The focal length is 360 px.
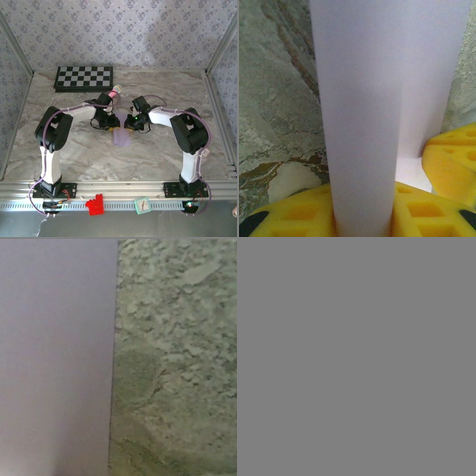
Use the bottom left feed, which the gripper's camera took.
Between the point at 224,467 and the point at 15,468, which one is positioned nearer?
the point at 224,467

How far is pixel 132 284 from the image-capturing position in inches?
2.70

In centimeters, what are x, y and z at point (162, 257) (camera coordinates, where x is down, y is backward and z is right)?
(-1.7, -6.5, 0.7)

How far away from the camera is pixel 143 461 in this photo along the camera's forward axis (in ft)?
0.259

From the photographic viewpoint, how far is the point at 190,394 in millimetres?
70

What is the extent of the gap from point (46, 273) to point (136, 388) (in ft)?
0.097

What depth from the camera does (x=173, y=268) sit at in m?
0.065

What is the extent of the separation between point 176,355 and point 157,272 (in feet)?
0.051

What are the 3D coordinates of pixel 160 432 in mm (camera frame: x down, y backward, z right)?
(15, -75, 8)

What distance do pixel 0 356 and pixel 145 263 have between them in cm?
4.0

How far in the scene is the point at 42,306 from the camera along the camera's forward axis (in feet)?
0.247

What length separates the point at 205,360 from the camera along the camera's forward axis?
6.7 cm

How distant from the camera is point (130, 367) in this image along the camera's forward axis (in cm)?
7.4

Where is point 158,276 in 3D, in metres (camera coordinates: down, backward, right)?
(-0.014, -0.066, 0.007)

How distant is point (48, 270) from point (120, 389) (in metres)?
0.029

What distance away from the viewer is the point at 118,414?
0.078 m

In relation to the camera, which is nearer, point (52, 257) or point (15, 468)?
point (52, 257)

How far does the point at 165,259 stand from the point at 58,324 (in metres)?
0.025

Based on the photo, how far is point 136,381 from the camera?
0.074m
